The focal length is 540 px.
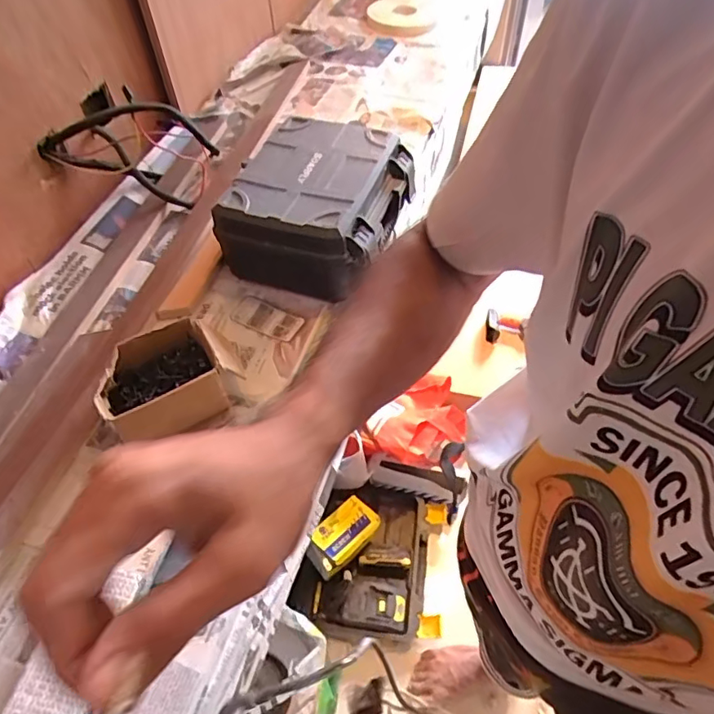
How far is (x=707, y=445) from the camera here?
229 mm

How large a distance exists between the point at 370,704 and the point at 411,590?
1.02 metres

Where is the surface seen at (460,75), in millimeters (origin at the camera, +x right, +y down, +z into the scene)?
(260, -709, 1355)

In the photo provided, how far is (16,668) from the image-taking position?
507 millimetres

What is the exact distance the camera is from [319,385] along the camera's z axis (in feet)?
0.92

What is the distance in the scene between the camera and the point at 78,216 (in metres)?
0.90

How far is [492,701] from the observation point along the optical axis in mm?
1124

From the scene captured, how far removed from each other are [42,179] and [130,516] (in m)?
0.80

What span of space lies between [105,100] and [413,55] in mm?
674

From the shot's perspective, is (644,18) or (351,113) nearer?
(644,18)

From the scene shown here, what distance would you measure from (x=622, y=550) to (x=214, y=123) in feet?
3.42

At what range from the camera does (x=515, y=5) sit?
230.7cm

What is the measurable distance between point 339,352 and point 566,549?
0.623 feet

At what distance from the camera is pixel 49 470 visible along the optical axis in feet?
2.02

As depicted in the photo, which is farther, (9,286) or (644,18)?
(9,286)

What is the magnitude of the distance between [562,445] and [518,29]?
2581 mm

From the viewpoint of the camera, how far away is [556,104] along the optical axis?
0.26m

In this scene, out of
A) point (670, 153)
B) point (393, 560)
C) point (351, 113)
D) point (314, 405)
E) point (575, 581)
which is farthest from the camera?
point (393, 560)

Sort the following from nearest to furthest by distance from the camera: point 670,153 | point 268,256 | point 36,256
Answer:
point 670,153 → point 268,256 → point 36,256

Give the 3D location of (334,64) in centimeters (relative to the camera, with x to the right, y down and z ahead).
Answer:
(-5.1, -67.0, 122.7)

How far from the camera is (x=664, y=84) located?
0.678 ft

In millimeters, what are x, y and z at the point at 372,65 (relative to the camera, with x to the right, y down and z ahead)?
(34, -663, 1222)

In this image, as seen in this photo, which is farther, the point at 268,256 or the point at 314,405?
the point at 268,256
